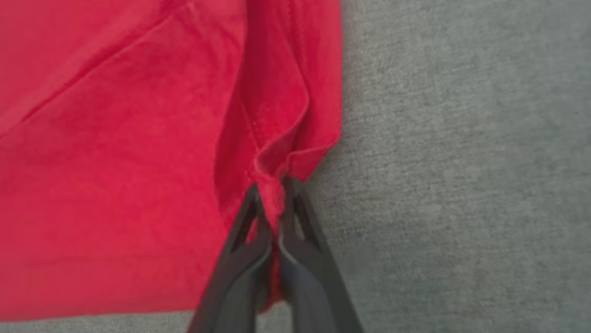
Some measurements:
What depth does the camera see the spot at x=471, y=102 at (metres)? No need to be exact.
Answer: 0.10
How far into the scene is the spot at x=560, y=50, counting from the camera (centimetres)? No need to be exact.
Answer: 10
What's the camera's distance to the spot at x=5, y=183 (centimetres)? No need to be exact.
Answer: 14
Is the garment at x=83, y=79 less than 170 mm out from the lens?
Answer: yes
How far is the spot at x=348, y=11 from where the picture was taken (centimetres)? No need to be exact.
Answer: 11
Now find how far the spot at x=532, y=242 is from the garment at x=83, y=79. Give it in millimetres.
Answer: 137
